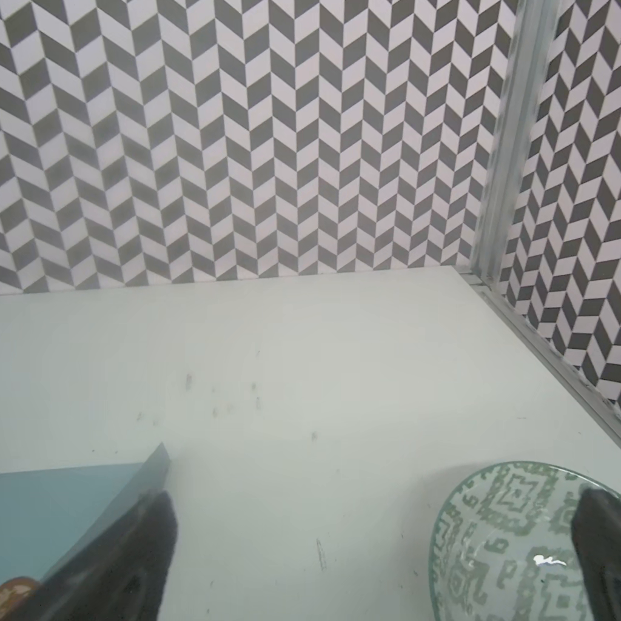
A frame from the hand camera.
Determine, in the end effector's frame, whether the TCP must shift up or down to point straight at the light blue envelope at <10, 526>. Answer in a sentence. For pointing at the light blue envelope at <10, 526>, the required vertical shift in the end effector's frame is down.
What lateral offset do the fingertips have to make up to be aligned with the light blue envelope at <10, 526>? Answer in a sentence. The lateral shift required before the jaws line up with the light blue envelope at <10, 526> is 0.189 m left.
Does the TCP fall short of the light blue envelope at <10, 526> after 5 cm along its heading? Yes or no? yes
